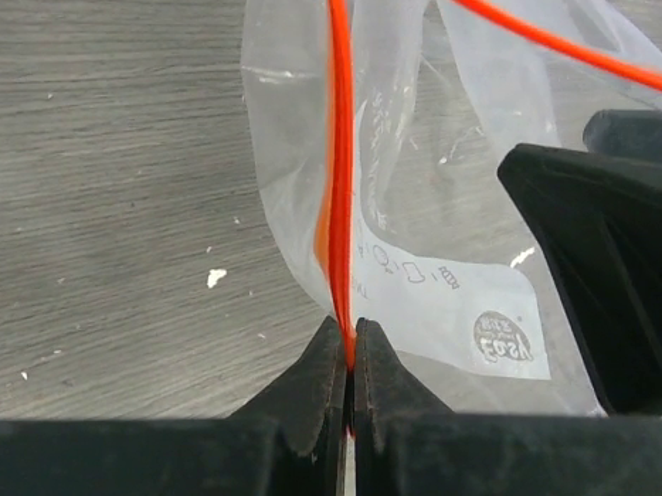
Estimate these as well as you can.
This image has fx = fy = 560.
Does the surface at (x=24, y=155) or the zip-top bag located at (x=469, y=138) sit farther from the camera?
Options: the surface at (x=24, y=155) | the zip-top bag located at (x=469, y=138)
the zip-top bag located at (x=469, y=138)
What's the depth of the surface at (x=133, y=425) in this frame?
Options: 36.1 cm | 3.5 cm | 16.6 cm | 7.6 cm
3.5 cm
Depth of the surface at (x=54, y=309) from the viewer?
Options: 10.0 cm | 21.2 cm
21.2 cm
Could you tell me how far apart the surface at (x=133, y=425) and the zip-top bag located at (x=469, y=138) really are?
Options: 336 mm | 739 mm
336 mm
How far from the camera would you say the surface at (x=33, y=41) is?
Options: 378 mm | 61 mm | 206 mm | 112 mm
206 mm
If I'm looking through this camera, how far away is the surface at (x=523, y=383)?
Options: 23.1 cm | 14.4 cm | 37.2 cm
37.2 cm
